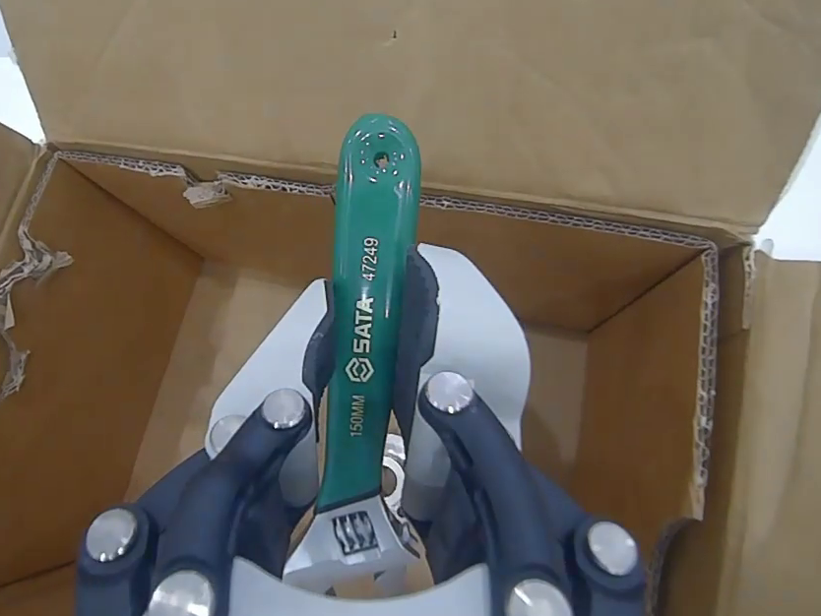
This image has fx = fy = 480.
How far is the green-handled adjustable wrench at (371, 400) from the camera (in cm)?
13.2
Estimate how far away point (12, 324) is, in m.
0.233
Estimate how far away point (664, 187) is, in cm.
15.3
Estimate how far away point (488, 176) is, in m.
0.171
